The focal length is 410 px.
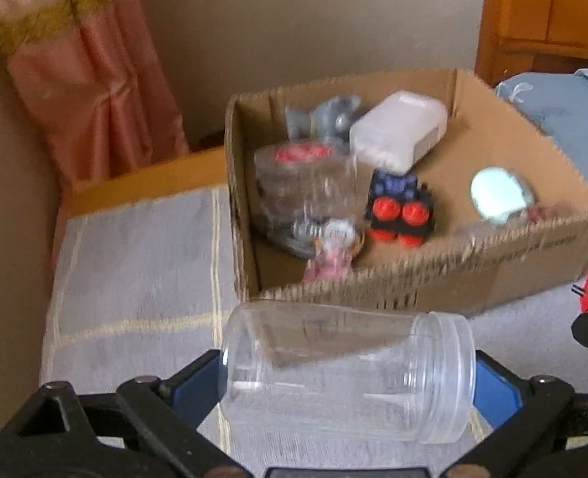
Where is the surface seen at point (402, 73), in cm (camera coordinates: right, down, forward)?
(10.7, -17.2, 39.2)

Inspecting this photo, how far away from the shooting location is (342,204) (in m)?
0.32

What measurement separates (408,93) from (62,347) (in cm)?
39.7

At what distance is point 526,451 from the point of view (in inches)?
2.33

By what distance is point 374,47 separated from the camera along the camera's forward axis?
886mm

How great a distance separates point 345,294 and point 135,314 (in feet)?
0.58

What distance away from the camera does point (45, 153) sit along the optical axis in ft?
2.10

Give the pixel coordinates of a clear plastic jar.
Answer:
(345, 371)

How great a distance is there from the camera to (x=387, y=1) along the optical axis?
0.80 meters

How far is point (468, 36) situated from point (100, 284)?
966 mm

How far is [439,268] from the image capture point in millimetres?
220

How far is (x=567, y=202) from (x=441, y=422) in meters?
0.24

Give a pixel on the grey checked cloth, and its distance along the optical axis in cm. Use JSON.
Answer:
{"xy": [130, 283], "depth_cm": 32.5}

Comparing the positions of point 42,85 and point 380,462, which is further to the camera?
point 42,85

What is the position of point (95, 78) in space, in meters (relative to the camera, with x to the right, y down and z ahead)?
(-0.311, -0.246, 0.550)

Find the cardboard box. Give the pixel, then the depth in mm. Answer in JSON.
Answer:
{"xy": [463, 269], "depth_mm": 225}

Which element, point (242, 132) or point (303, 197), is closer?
point (303, 197)

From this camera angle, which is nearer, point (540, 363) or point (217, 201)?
point (540, 363)

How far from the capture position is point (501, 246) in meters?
0.22

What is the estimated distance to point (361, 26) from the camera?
2.780 ft
